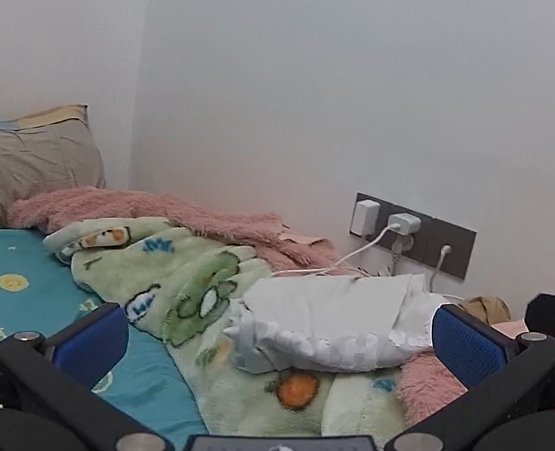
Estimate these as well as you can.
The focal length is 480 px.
1. Please report the distance between the lens and the green cartoon blanket at x=207, y=297. Give it in inches. Roughly is fine.
It's roughly 31 in from the lens.
2. Where in the image can you see the white garment?
x=328, y=323
